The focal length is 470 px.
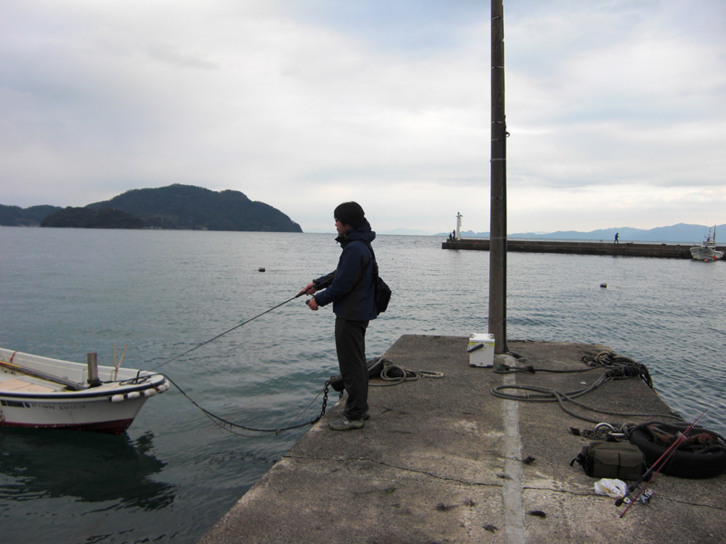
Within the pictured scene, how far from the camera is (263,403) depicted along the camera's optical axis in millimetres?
8680

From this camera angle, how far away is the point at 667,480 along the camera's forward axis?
3541 mm

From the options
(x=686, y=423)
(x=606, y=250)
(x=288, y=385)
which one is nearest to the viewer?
(x=686, y=423)

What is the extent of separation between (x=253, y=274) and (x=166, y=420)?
2868cm

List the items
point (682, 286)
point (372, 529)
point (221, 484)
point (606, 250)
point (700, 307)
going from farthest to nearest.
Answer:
point (606, 250) > point (682, 286) > point (700, 307) > point (221, 484) > point (372, 529)

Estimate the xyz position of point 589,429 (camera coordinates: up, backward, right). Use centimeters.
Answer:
(-152, -451, 218)

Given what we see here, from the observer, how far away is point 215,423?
25.5 feet

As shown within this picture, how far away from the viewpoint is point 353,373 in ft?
15.0

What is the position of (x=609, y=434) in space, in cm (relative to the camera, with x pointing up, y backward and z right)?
(-145, -415, 219)

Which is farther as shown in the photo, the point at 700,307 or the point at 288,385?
the point at 700,307

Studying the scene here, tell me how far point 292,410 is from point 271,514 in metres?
5.28

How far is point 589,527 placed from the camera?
295 cm

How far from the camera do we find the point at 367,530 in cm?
296

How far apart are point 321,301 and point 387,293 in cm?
69

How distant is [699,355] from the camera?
494 inches

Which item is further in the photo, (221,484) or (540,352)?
(540,352)

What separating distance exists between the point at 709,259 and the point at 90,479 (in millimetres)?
68553

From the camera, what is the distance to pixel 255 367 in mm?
11094

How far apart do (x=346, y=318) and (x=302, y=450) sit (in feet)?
4.10

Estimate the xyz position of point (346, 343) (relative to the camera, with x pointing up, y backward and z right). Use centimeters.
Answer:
(-69, -452, -16)

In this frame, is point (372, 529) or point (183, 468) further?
point (183, 468)

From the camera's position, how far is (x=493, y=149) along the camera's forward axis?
7375mm

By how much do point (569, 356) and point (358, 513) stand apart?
564 centimetres
